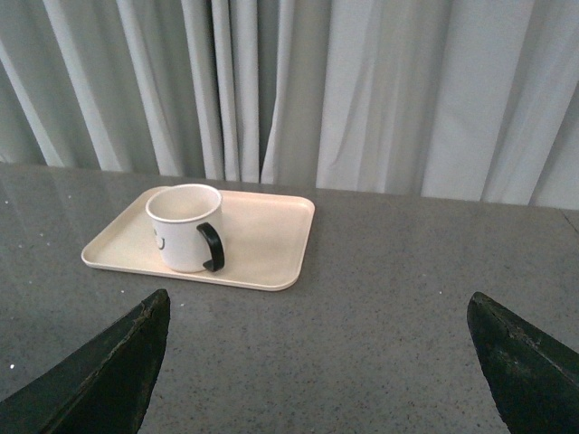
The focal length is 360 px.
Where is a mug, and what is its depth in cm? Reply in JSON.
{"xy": [187, 241], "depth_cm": 44.3}
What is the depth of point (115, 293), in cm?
44.7
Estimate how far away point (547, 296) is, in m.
0.439
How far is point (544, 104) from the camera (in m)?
0.507
